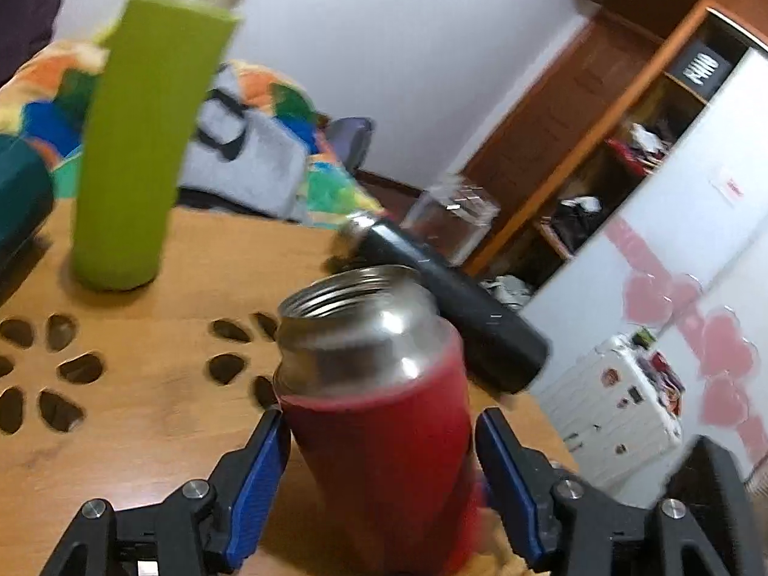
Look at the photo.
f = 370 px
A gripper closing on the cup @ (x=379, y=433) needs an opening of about 5.2 centimeters.
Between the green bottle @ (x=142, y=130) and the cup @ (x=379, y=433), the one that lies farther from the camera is the green bottle.
